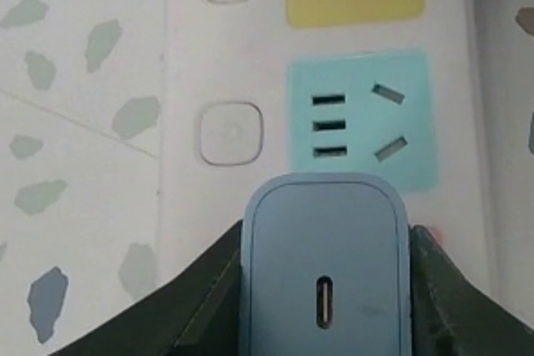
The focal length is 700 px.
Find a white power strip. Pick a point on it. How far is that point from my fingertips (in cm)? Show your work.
Where the fingertips would meet: pixel (332, 236), depth ~ 14.8 cm
White power strip: pixel (234, 44), depth ~ 17.4 cm
Forward = object depth - fingertip depth = 17.4 - 14.8 = 2.6 cm
Right of the fingertips ~ -2.6 cm
Down from the fingertips ~ -4.3 cm
Straight-line distance = sqrt(forward**2 + right**2 + down**2) = sqrt(2.6**2 + (-2.6)**2 + (-4.3)**2) = 5.7 cm
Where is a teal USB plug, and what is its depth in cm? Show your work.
Position in the image: (326, 302)
Edges: (241, 309), (409, 309)
Apparent size = 409 - 241 = 168 px
True size ~ 2.7 cm
Distance from the camera = focal length * true size / apparent size = 700 * 2.7 / 168 = 11.3 cm
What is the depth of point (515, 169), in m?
0.187
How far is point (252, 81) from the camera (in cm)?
17.1
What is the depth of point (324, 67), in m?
0.170
